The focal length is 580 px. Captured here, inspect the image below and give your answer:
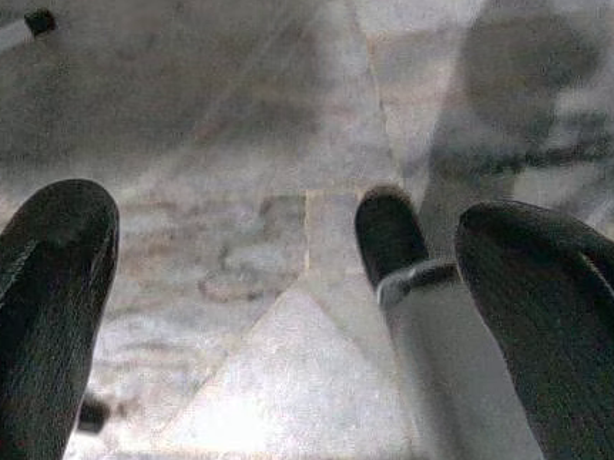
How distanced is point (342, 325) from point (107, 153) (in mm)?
334

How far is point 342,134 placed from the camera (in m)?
0.634

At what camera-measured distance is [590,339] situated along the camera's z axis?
0.237ft

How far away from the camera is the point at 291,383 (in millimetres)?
660

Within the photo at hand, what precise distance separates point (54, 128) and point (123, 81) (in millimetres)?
102

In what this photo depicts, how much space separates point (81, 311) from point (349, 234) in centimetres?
56.6

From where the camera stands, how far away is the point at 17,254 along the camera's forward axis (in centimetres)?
6.9

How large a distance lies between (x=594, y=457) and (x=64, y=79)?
69.3 cm

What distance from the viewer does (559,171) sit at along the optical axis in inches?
24.58

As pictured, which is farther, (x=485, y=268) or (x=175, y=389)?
(x=175, y=389)

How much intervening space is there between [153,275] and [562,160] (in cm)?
46.4

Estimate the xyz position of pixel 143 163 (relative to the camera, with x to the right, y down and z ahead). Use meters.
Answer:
(-0.190, -0.077, 0.653)

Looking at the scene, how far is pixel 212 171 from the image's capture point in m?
0.647

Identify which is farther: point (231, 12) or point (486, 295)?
point (231, 12)

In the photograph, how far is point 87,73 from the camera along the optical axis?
0.649 m

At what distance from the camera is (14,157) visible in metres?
0.665

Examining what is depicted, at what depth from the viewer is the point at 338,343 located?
0.651 m

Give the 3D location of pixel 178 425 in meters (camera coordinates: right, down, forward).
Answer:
(-0.150, 0.226, 0.676)

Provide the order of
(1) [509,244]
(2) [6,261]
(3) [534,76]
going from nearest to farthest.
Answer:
(2) [6,261] → (1) [509,244] → (3) [534,76]

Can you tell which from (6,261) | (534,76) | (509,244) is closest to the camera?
(6,261)

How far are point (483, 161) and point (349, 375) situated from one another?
27.3 cm

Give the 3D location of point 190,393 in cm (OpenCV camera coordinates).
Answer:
(-13.6, 18.9, 67.2)
